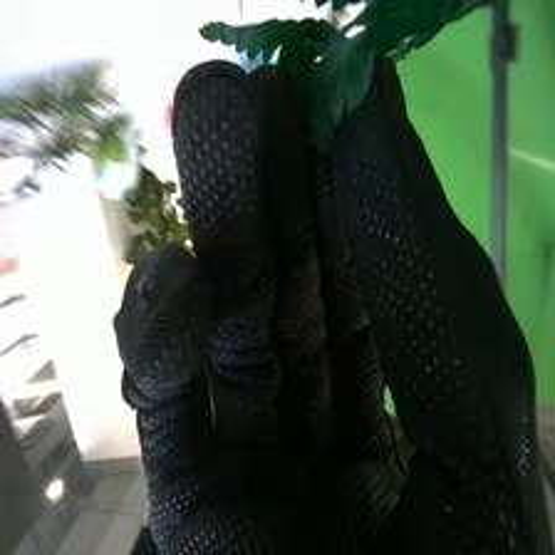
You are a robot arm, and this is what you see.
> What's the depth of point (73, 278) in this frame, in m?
approximately 2.782 m
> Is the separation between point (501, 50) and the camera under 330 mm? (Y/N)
N
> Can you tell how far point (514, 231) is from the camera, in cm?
approximately 117.0 cm
